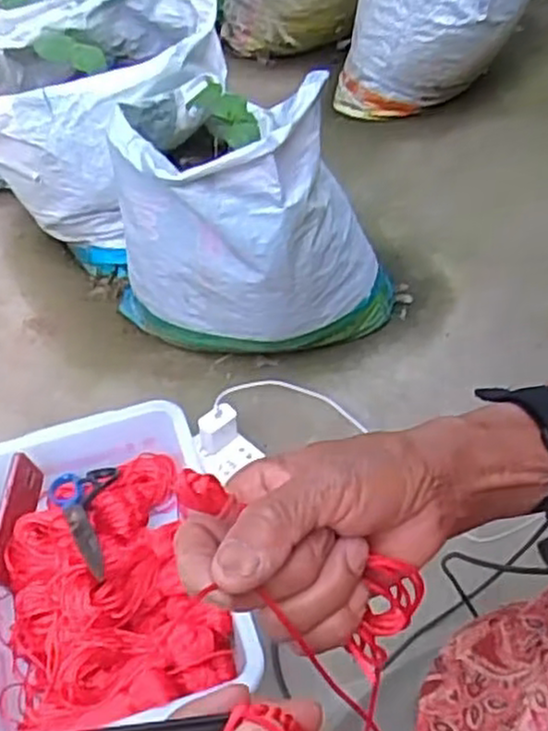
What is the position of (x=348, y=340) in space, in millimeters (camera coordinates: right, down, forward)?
(123, -43, 1210)

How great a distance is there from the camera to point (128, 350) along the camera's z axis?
4.059 ft

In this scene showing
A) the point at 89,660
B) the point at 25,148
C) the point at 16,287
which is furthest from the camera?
the point at 16,287

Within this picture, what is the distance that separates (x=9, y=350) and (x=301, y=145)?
638 millimetres

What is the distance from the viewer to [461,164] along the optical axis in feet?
5.06

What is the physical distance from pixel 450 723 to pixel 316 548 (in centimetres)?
15.1

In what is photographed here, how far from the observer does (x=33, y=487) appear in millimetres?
1012

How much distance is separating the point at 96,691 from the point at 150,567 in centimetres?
13.9

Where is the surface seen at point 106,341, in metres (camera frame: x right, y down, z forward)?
(-0.288, -0.041, 1.252)

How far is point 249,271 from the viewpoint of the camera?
1.01 meters

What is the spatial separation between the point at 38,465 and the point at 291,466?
76.9 cm

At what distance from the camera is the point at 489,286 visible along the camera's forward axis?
1295 mm

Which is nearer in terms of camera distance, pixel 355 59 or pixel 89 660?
pixel 89 660

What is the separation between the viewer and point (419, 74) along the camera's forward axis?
5.238ft

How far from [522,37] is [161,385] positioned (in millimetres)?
1341

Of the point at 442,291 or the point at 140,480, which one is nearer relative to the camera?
the point at 140,480

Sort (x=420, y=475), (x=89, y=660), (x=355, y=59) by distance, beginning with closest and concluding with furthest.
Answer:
(x=420, y=475), (x=89, y=660), (x=355, y=59)

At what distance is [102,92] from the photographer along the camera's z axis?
1.14 m

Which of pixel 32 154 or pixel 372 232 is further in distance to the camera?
pixel 372 232

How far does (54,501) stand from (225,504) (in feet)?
2.54

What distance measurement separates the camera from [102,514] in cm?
88.8

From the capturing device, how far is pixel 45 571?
0.87 metres

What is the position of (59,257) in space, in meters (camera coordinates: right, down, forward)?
(-0.417, -0.210, 1.407)
